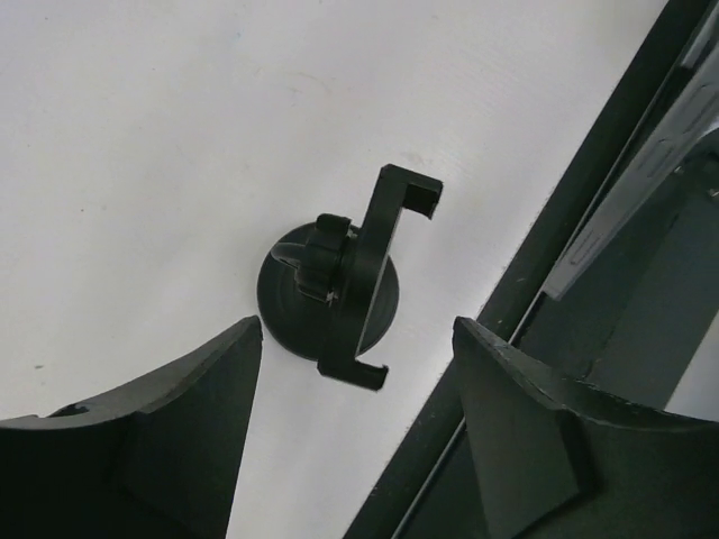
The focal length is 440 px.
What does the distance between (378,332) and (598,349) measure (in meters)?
0.180

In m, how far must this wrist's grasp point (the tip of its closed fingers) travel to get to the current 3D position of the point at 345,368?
0.014

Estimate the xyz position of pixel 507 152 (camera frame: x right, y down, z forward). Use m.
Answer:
(0.123, -0.106, 0.372)

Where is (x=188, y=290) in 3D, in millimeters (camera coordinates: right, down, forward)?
(-138, 11, 349)

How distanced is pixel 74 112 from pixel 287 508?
0.362 m

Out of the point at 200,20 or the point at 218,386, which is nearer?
the point at 218,386

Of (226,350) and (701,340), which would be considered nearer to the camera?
(226,350)

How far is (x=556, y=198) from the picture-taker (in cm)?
37.1

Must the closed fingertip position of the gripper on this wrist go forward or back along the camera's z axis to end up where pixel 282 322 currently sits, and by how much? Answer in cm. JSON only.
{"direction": "forward", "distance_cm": 19.3}

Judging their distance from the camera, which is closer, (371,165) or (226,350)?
(226,350)

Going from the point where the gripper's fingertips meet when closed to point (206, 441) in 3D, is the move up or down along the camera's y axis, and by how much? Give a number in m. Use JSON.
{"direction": "down", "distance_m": 0.019}

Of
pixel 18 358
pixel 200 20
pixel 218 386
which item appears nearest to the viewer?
pixel 218 386

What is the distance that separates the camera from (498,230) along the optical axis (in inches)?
14.40

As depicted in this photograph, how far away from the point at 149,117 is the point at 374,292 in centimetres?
30.9

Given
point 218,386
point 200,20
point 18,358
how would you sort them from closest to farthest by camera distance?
point 218,386, point 18,358, point 200,20

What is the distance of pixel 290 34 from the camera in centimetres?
37.4

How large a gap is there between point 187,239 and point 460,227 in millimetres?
222

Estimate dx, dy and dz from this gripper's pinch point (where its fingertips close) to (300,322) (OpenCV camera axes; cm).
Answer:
(-4.6, 1.9, 19.4)

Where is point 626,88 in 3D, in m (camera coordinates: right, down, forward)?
(0.233, -0.166, 0.383)

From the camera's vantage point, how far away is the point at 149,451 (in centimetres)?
7.2

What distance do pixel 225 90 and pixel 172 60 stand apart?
0.171ft

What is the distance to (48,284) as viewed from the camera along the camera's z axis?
34.5 centimetres

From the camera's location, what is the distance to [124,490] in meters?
0.064

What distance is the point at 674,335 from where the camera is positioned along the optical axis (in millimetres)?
358

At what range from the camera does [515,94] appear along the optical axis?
1.239ft

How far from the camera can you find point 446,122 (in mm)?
372

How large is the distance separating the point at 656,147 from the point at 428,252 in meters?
0.266
